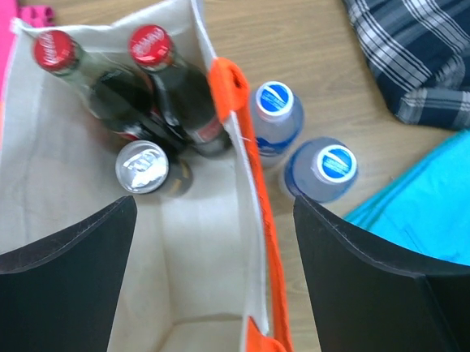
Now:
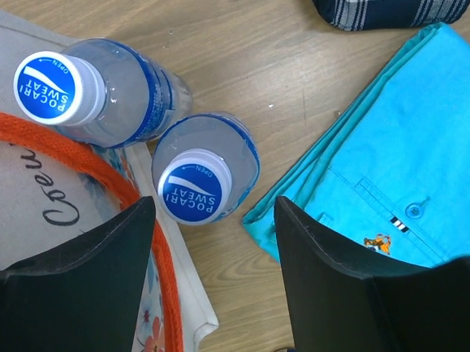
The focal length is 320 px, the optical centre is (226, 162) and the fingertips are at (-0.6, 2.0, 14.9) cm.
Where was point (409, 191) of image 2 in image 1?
[443, 245]
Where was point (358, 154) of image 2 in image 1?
[406, 206]
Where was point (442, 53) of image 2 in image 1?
out of view
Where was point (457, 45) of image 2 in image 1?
out of view
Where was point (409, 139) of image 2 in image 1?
[445, 205]
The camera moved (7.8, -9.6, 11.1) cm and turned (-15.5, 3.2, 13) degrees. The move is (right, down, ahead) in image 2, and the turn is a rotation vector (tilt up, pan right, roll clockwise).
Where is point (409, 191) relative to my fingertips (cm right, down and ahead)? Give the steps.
Same point in image 1: (443, 245)
Lens distortion: small
Corrected for the turn = (443, 245) rotated by (15.5, -3.2, -13) degrees = (418, 110)
Disparity in y = 110 - 191 = -81 px
Pixels from centre = 110 - 162 = -52 px
Depth = (focal length × move down - pixels from centre × move ahead) / disparity = (320 × (-9.6) - (-52) × 11.1) / (-81) = (-3072 - (-577.2)) / (-81) = -2494.8 / (-81) = 30.8 cm
Right of the camera ≈ 17.9 cm
Down from the camera ≈ 2.8 cm
Offset = (right, down, depth) - fingertips = (17.9, 2.8, 30.8) - (-0.6, 2.0, 14.9) = (18.5, 0.8, 15.9) cm
Between the fingers? no
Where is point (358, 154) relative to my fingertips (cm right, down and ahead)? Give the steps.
Same point in image 1: (406, 206)
Lens distortion: small
Corrected for the turn = (406, 206) rotated by (15.5, -3.2, -13) degrees = (381, 80)
Disparity in y = 80 - 154 = -74 px
Pixels from centre = 80 - 162 = -82 px
Depth = (focal length × move down - pixels from centre × move ahead) / disparity = (320 × (-9.6) - (-82) × 11.1) / (-74) = (-3072 - (-910.2)) / (-74) = -2161.8 / (-74) = 29.2 cm
Right of the camera = (x - centre x) × depth / focal length = (358 - 226) × 29.2 / 320 = 12.0 cm
Down from the camera = (y - centre y) × depth / focal length = (154 - 162) × 29.2 / 320 = -0.7 cm
Offset = (right, down, depth) - fingertips = (12.0, -0.7, 29.2) - (-0.6, 2.0, 14.9) = (12.6, -2.7, 14.3) cm
Between the fingers? no
